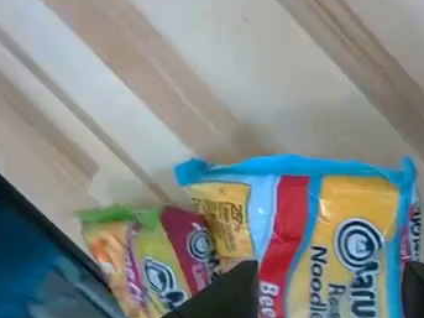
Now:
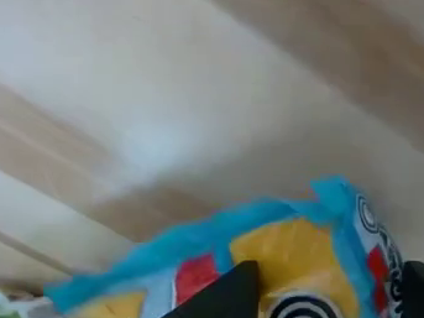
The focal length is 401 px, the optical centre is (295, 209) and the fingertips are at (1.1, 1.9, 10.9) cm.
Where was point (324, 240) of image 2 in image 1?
[392, 194]
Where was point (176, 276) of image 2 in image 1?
[277, 185]
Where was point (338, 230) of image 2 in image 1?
[403, 191]
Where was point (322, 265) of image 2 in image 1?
[384, 208]
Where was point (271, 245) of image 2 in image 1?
[355, 187]
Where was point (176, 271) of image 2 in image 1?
[277, 181]
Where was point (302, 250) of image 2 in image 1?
[375, 196]
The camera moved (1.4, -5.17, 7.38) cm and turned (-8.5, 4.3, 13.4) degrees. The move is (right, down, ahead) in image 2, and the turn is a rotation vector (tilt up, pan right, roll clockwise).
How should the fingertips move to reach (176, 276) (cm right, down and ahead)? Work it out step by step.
Match in image 1: (277, 185)
Lens distortion: small
Corrected for the turn = (277, 185) rotated by (8.5, -4.3, -13.4) degrees = (234, 133)
Disparity in y = 133 - 276 = -143 px
Pixels from centre = 133 - 209 = -76 px
Depth = (focal length * move down - pixels from centre * move ahead) / disparity = (401 * (-5.17) - (-76) * 7.38) / (-143) = (-2073.17 - (-560.88)) / (-143) = -1512.29 / (-143) = 10.6 cm
Right of the camera = (x - centre x) * depth / focal length = (176 - 295) * 10.6 / 401 = -3.1 cm
Down from the camera = (y - centre y) * depth / focal length = (276 - 209) * 10.6 / 401 = 1.8 cm
Offset = (right, down, depth) - fingertips = (-3.1, 1.8, 10.6) - (1.1, 1.9, 10.9) = (-4.2, -0.1, -0.3) cm
Is that point where the fingertips would close? maybe
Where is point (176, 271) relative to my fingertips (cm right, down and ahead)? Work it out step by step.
Match in image 1: (277, 181)
Lens distortion: small
Corrected for the turn = (277, 181) rotated by (8.5, -4.3, -13.4) degrees = (233, 129)
Disparity in y = 129 - 271 = -142 px
Pixels from centre = 129 - 209 = -80 px
Depth = (focal length * move down - pixels from centre * move ahead) / disparity = (401 * (-5.17) - (-80) * 7.38) / (-142) = (-2073.17 - (-590.4)) / (-142) = -1482.77 / (-142) = 10.4 cm
Right of the camera = (x - centre x) * depth / focal length = (176 - 295) * 10.4 / 401 = -3.1 cm
Down from the camera = (y - centre y) * depth / focal length = (271 - 209) * 10.4 / 401 = 1.6 cm
Offset = (right, down, depth) - fingertips = (-3.1, 1.6, 10.4) - (1.1, 1.9, 10.9) = (-4.2, -0.3, -0.5) cm
Is that point where the fingertips would close? maybe
